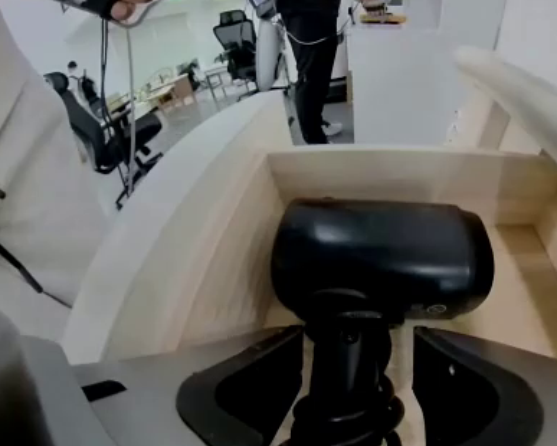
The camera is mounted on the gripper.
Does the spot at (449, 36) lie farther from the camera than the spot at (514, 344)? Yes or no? Yes
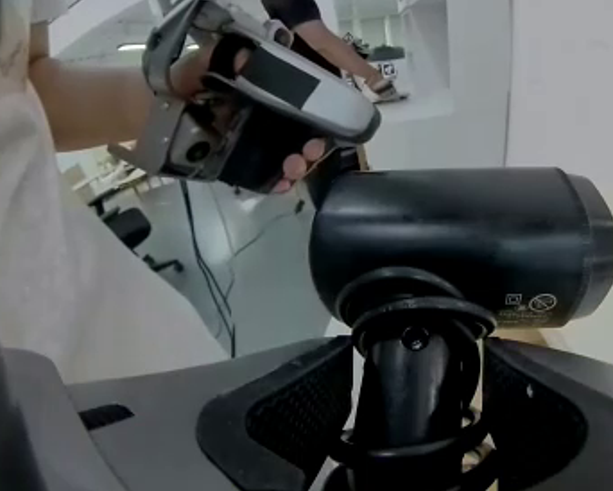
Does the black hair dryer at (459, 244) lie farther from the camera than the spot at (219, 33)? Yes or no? No
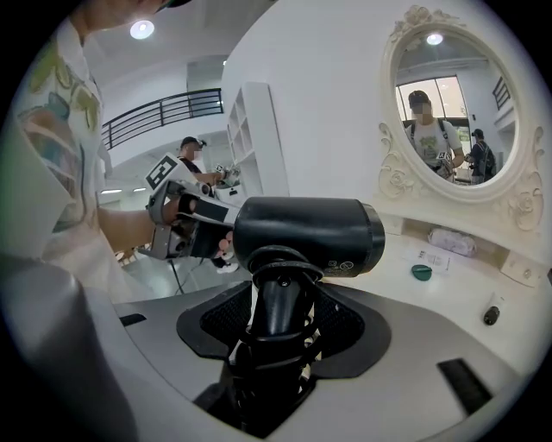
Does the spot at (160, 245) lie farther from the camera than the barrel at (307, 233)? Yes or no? Yes
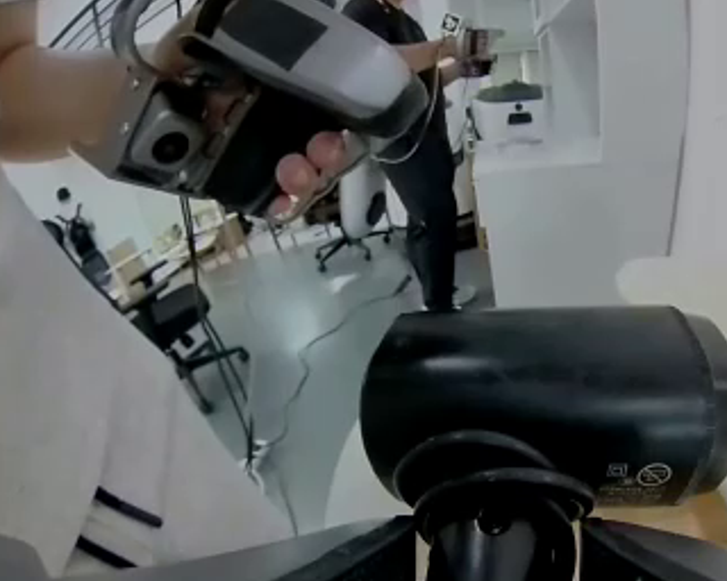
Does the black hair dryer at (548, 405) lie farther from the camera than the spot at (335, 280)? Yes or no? No
